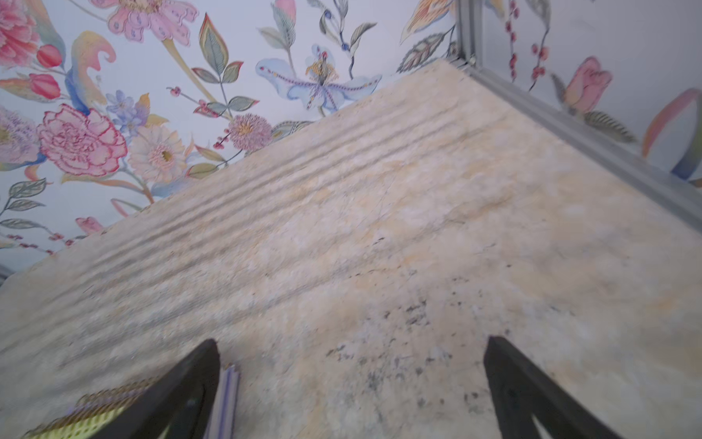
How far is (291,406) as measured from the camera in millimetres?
235

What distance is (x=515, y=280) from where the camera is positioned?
0.231 metres

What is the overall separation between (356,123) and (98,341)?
19.83 inches

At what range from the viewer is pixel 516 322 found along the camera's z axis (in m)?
0.212

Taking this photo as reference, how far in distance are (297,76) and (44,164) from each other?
20.85 inches

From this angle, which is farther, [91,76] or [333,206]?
[91,76]

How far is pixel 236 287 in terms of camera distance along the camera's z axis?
0.342m

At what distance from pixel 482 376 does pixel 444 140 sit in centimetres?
27.1

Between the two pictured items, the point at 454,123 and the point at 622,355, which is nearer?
the point at 622,355

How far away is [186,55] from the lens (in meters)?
0.440

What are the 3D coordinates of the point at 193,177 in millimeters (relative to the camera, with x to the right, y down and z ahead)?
(-359, -89, 593)

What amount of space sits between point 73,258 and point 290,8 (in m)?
0.665

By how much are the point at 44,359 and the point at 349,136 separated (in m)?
0.570

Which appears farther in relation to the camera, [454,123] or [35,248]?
[35,248]

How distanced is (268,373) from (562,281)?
0.271m

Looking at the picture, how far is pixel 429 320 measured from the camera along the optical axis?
23.7 cm

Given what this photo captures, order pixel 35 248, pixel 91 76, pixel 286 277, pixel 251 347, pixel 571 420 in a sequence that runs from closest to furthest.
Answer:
pixel 571 420
pixel 251 347
pixel 286 277
pixel 91 76
pixel 35 248

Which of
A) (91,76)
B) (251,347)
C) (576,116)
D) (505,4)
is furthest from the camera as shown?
(91,76)

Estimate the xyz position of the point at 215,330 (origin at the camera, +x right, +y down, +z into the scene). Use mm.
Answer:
(-161, 121, 314)

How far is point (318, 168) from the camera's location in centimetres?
43.7

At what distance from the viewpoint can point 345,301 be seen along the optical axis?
0.276 m

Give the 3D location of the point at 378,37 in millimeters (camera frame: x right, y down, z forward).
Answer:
(51, -319, 485)

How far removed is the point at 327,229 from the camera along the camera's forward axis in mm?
346
